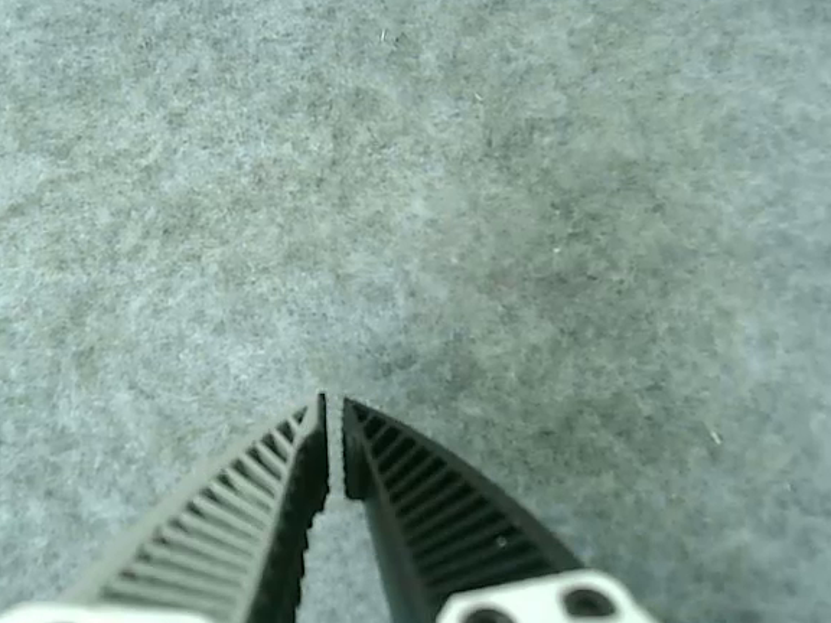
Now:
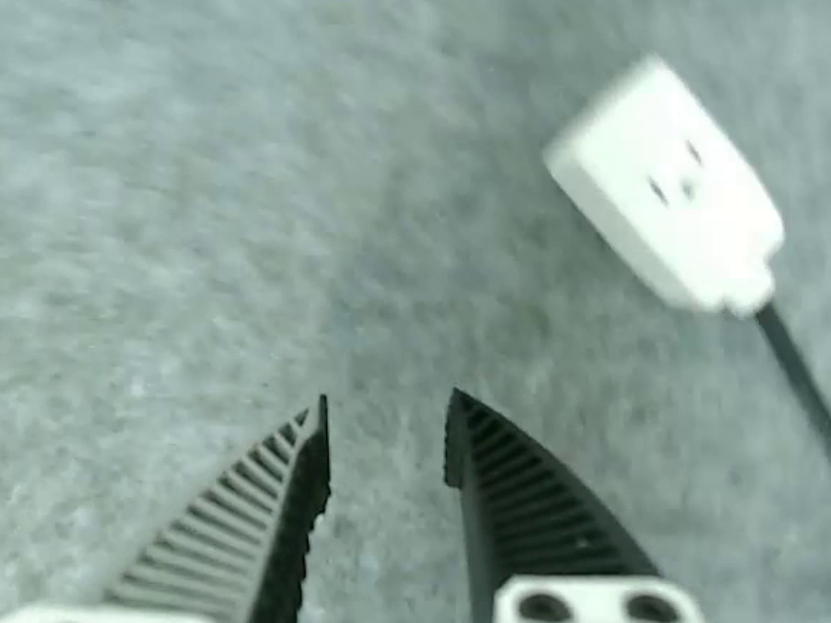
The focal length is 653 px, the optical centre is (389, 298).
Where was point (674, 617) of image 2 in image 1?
on the gripper
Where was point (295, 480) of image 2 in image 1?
on the gripper
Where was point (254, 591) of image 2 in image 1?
on the gripper
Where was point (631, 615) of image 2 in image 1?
on the gripper
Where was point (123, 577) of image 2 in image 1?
on the gripper
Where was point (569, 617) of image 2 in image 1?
on the gripper
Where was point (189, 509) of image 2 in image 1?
on the gripper
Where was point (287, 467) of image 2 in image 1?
on the gripper
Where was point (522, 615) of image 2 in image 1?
on the gripper
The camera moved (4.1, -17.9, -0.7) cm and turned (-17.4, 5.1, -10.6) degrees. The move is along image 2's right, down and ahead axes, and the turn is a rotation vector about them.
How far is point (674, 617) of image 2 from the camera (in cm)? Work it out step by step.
In image 1: it moves with the camera, so can't triangulate
Estimated depth: about 7.0 cm
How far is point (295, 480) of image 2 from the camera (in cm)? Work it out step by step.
In image 1: it moves with the camera, so can't triangulate
Estimated depth: about 10.2 cm
